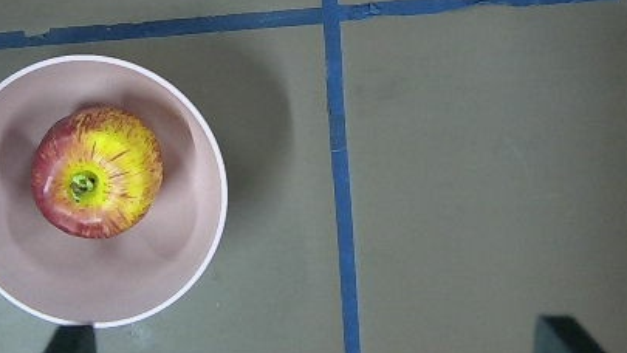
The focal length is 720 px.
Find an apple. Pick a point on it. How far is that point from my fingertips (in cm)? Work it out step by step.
Where the fingertips would meet: pixel (311, 341), depth ≈ 16.0 cm
Apple: pixel (96, 171), depth ≈ 38.3 cm
Ahead = object depth − fingertip depth = 38.3 − 16.0 = 22.3 cm
Right of the fingertips ≈ -10.0 cm
Down from the fingertips ≈ -0.7 cm
Straight-line distance = √(ahead² + right² + down²) = √(22.3² + (-10.0)² + (-0.7)²) = 24.4 cm
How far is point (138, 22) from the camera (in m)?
0.442
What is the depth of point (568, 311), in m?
0.448
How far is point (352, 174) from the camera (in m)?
0.445
